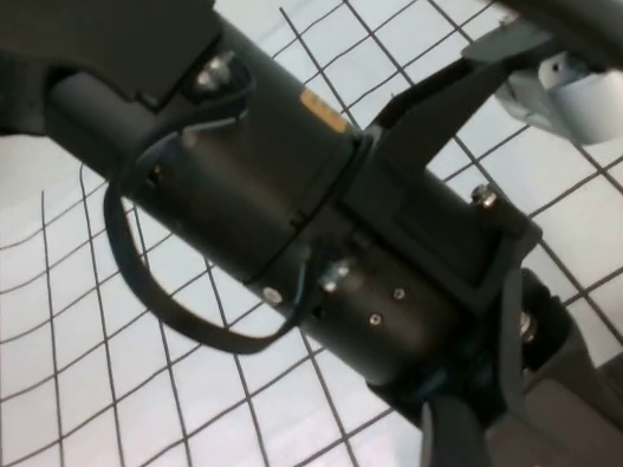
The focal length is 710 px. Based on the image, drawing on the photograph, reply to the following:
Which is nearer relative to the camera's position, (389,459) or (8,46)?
(8,46)

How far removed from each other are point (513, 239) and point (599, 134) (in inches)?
1.56

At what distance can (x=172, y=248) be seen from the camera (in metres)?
0.463

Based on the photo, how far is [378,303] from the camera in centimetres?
19.4

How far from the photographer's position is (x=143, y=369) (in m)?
0.418

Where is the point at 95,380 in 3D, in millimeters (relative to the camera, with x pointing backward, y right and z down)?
(-436, -132, 90)

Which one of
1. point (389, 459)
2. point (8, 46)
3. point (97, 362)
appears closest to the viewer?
point (8, 46)

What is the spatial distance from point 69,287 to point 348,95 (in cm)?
23.5

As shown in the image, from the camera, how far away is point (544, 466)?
18.6 centimetres

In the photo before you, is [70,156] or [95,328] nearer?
[95,328]

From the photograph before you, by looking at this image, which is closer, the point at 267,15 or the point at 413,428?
the point at 413,428

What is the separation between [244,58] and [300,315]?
68mm

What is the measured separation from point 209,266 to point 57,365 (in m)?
0.126

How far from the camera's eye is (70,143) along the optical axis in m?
0.185

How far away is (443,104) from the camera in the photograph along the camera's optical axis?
19.1cm

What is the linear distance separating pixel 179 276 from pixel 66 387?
3.92 inches

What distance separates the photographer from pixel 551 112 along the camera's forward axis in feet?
0.619

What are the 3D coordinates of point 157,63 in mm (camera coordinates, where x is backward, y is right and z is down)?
(-174, -37, -41)

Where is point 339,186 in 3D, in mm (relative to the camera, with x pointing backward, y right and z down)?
(-191, 8, -13)

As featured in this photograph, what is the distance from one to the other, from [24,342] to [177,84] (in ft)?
1.236

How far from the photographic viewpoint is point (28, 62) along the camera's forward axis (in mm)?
170

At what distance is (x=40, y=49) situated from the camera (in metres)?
0.168

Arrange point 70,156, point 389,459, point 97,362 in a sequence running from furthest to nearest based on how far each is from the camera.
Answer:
1. point 70,156
2. point 97,362
3. point 389,459
